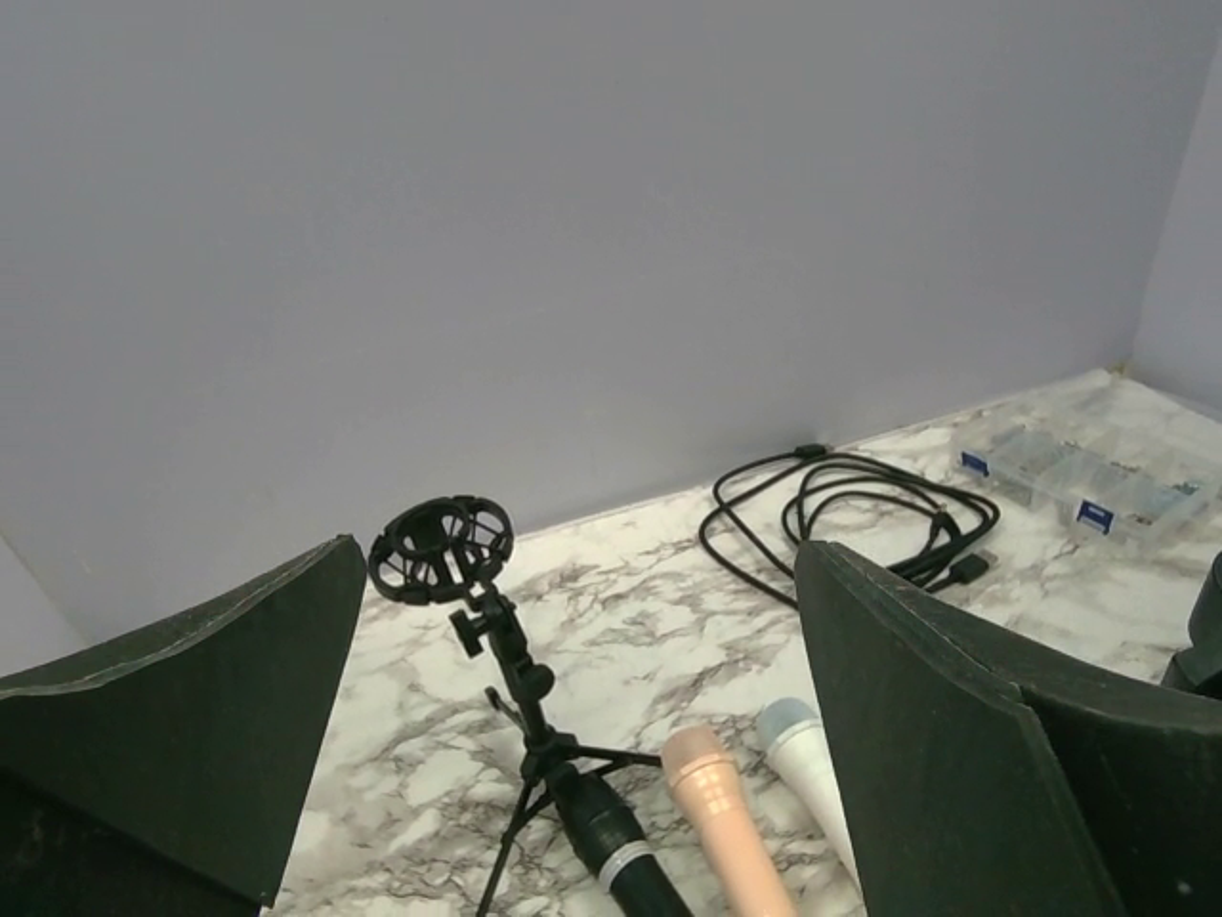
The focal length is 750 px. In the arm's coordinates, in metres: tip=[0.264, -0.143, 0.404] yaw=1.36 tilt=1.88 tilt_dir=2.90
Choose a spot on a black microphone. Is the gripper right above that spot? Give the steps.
Black microphone: pixel (621, 851)
Spot straight below the gripper: below the picture
Offset right in the picture ≈ -0.034 m
Offset up in the picture ≈ 0.142 m
Picture right, in the arm's axes = (cos(yaw), sin(yaw)) = (cos(1.36), sin(1.36)) = (0.209, 0.978)
Picture up, in the arm's axes = (-sin(yaw), cos(yaw)) = (-0.978, 0.209)
Move = offset right · picture right + offset up · picture up = -0.034 · (0.209, 0.978) + 0.142 · (-0.978, 0.209) = (-0.146, -0.004) m
New position = tip + move = (0.264, -0.143) + (-0.146, -0.004) = (0.118, -0.147) m
Distance to move = √((-0.146)² + (-0.004)²) = 0.146 m
Lined up (within 0.02 m)? 0.146 ≥ 0.02, so no
